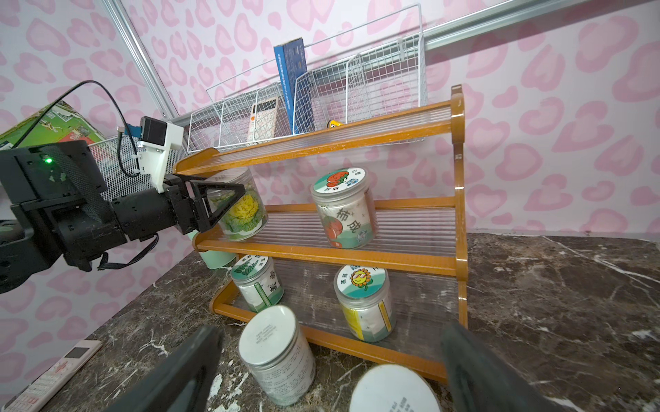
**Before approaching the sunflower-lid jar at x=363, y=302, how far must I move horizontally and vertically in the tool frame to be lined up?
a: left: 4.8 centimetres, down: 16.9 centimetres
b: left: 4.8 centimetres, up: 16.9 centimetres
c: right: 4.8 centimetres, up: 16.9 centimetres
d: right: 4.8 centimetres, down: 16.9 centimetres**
d

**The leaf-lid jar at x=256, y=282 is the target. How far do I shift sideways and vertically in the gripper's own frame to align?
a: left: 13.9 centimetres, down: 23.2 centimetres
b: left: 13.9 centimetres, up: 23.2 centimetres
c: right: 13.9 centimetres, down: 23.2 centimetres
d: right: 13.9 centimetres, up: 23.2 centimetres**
a

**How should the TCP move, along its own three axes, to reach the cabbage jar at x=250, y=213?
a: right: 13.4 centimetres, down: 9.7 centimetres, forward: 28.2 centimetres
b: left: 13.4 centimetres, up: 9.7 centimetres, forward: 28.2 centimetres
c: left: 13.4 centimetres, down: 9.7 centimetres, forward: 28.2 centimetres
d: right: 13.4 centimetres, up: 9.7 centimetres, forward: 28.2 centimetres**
c

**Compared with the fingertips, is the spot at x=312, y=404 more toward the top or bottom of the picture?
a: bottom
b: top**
a

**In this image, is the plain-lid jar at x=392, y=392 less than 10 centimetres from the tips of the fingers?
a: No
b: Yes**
a

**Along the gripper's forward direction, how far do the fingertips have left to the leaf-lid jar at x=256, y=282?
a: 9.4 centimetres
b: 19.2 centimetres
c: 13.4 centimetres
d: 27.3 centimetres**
d

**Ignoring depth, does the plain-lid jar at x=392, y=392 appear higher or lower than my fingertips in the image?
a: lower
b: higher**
a

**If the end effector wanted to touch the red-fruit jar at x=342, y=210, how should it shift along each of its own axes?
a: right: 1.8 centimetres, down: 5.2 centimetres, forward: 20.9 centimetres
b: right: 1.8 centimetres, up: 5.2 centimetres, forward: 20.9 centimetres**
a

